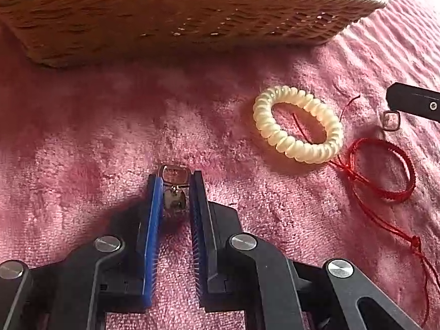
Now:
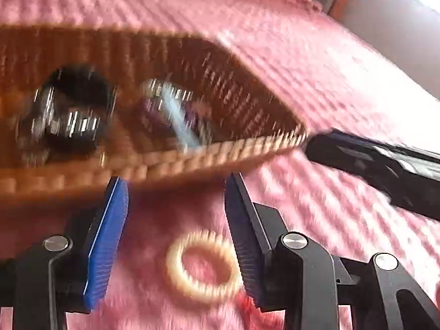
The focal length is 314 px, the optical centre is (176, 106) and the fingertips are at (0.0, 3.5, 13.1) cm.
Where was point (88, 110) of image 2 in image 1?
out of view
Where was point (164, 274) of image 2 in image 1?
[252, 129]
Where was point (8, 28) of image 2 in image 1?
out of view
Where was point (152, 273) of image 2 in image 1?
[238, 128]
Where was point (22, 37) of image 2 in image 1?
out of view
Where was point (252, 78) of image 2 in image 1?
out of view
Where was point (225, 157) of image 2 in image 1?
out of view
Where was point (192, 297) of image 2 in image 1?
[287, 154]
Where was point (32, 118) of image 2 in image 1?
out of view
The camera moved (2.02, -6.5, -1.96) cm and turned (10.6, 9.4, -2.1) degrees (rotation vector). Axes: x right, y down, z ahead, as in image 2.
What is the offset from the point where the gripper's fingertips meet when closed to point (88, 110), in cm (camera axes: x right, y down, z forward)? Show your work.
Same point in image 1: out of view, so can't triangulate
Depth ~ 22.0 cm
Right of the camera ~ -6.4 cm
Down from the camera ~ 0.3 cm
From the fingertips = (right, down, depth) - fingertips = (-6.4, 0.3, 22.0) - (0.0, 3.5, 13.1) = (-6.4, -3.2, 8.9) cm
Between the fingers? no
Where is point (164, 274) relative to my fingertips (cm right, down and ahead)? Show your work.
Same point in image 1: (252, 129)
Lens distortion: too large to triangulate
Depth ~ 18.0 cm
Right of the camera ~ -0.8 cm
Down from the camera ~ 10.8 cm
From the fingertips = (right, down, depth) - fingertips = (-0.8, 10.8, 18.0) - (0.0, 3.5, 13.1) = (-0.8, 7.3, 4.9) cm
Between the fingers? no
